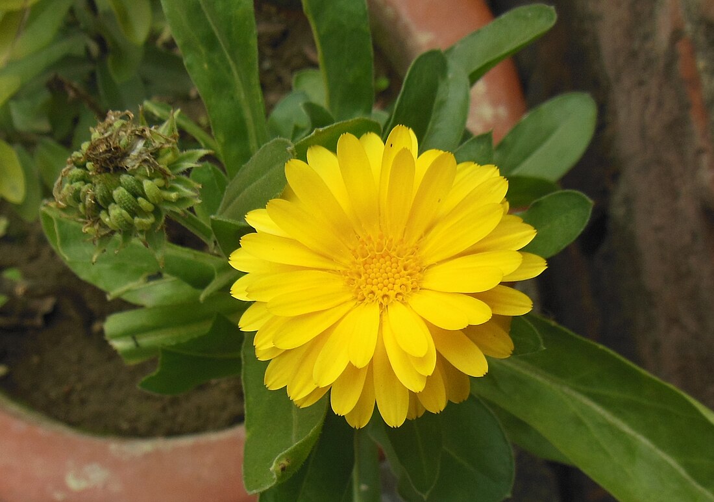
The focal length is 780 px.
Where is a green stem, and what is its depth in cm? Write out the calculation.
Position in the image: (193, 226)
Endpoints: (170, 210), (213, 239)
Apparent size = √((213 - 170)² + (239 - 210)²) = 52 px
Physical size ≈ 1.1 cm
Depth = focal length × physical size / apparent size = 780 × 1.1 / 52 = 16.5 cm
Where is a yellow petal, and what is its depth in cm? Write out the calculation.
Position in the image: (284, 251)
Endpoints: (241, 239), (338, 266)
Apparent size = √((338 - 241)² + (266 - 239)²) = 101 px
Physical size ≈ 2.0 cm
Depth = focal length × physical size / apparent size = 780 × 2.0 / 101 = 15.4 cm
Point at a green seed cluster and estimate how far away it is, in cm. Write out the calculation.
Position in the image: (126, 177)
Endpoints: (56, 200), (204, 152)
Apparent size = √((204 - 56)² + (200 - 152)²) = 156 px
Physical size ≈ 2.9 cm
Depth = focal length × physical size / apparent size = 780 × 2.9 / 156 = 14.5 cm
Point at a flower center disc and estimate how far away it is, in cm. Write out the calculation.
Position in the image: (383, 270)
Endpoints: (344, 271), (420, 269)
Apparent size = √((420 - 344)² + (271 - 269)²) = 76 px
Physical size ≈ 1.6 cm
Depth = focal length × physical size / apparent size = 780 × 1.6 / 76 = 16.4 cm
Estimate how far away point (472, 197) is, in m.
0.148
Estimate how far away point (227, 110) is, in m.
0.190
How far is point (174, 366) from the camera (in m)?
0.184
